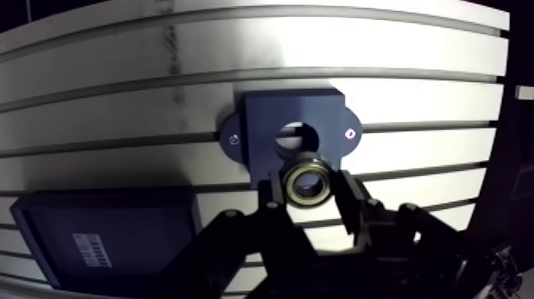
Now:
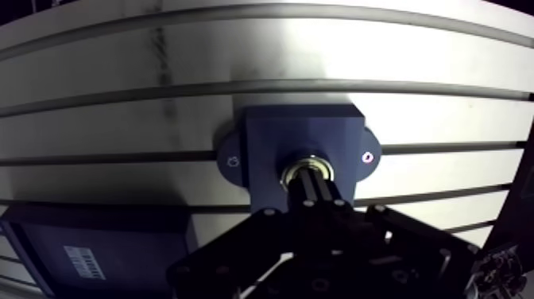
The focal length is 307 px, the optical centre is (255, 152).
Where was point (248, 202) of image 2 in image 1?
[248, 180]
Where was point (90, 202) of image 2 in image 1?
[101, 187]
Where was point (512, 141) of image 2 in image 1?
[485, 121]
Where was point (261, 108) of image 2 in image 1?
[257, 92]
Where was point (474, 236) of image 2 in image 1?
[456, 214]
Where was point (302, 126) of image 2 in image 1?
[293, 105]
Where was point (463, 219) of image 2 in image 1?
[444, 196]
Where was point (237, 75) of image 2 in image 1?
[236, 64]
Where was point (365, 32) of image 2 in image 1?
[342, 26]
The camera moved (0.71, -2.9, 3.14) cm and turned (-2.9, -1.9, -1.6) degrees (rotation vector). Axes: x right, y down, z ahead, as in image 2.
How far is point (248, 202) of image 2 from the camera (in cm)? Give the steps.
Match in image 1: (248, 180)
Lens distortion: small
Without the rotation = (248, 180) rotated by (2.9, 1.9, 1.6) degrees = (258, 164)
Shift in y = 164 - 202 = -38 px
Pixels from centre = 164 - 152 = 12 px
Depth = (focal length · move down - pixels from centre · move ahead) / shift = (307 · (-2.9) - 12 · 3.14) / (-38) = (-890.3 - 37.68) / (-38) = -927.98 / (-38) = 24.4 cm
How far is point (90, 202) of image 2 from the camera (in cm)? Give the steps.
Match in image 1: (101, 187)
Lens distortion: too large to triangulate
Depth ≈ 24.4 cm
